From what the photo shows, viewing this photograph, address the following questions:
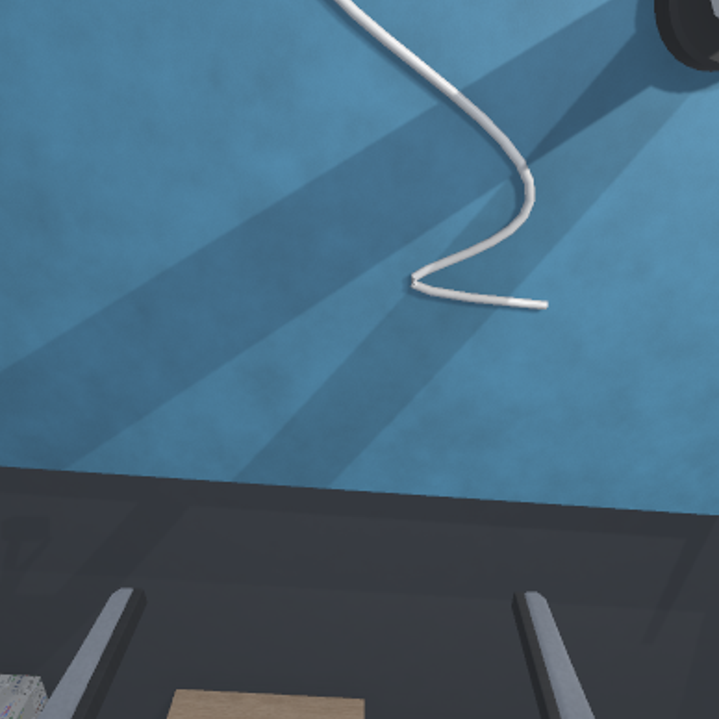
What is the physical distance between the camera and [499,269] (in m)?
0.386

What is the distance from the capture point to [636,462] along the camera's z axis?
45.4cm

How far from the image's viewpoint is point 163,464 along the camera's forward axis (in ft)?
1.514

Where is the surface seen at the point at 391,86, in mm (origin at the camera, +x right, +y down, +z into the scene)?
(20, -166, 339)

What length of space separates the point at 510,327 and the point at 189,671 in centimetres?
156.4

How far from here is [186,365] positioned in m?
0.422

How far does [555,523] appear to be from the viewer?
1256 mm

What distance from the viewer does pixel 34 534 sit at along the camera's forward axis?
4.238ft

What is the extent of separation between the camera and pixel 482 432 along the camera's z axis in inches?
17.46

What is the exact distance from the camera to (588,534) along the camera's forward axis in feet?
4.164

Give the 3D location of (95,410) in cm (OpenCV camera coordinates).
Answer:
(-21.5, 4.2, 44.0)

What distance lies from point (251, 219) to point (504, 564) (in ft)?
3.948

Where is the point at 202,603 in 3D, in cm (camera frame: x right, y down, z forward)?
(-41.3, 64.4, 138.6)

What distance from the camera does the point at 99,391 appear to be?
432mm
